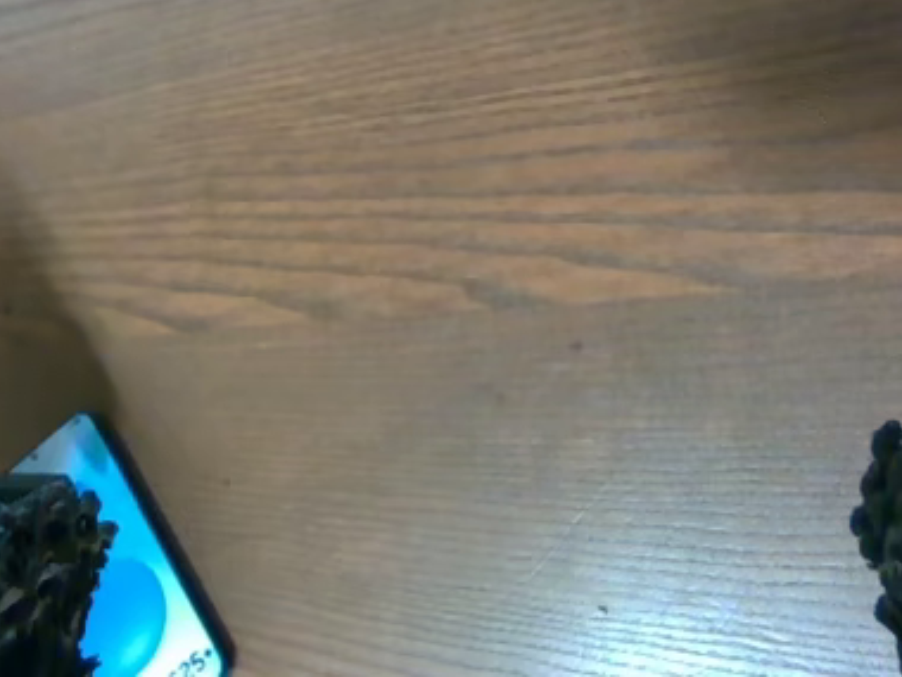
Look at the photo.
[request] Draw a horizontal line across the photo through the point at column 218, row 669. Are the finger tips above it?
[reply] Yes.
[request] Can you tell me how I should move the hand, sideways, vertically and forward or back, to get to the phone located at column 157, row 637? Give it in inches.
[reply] The displacement from the fingertips to the phone located at column 157, row 637 in the end-effector frame is 5.3 in to the left, 9.4 in down and 6.8 in forward.
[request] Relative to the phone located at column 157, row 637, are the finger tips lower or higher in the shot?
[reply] The finger tips are higher in the shot.
